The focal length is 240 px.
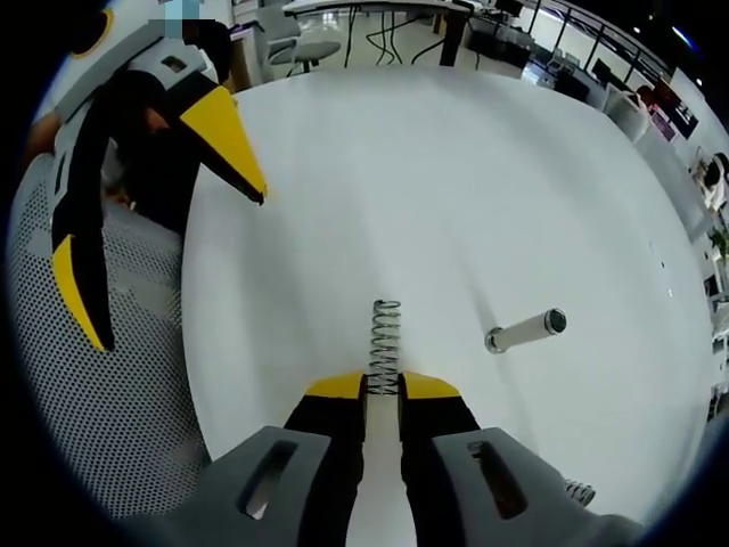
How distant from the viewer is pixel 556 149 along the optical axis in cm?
23.4

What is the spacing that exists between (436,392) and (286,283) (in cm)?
10.6

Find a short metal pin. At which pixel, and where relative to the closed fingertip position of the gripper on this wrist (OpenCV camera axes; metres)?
[524,332], offset (0.068, -0.033, -0.029)

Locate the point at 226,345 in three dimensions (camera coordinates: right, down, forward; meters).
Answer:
(-0.092, 0.046, 0.125)

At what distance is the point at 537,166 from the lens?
20.7 centimetres

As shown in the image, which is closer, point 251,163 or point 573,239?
point 251,163

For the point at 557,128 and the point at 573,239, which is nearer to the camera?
the point at 573,239

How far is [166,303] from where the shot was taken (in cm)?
13.3

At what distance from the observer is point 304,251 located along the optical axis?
5.99 inches

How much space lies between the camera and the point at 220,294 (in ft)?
0.453

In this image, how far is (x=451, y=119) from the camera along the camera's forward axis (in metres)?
0.230

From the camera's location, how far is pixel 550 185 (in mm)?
197

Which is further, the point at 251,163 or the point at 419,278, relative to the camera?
the point at 419,278

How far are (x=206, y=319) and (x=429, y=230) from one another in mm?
164

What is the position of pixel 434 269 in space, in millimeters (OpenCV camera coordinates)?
(38, -1, 150)

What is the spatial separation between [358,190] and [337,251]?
5.3 centimetres

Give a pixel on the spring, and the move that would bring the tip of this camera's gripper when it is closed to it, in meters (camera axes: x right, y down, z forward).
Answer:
[385, 329], offset (0.003, -0.029, 0.008)

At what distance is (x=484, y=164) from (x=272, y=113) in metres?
0.246

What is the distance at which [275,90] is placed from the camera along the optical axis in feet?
0.853
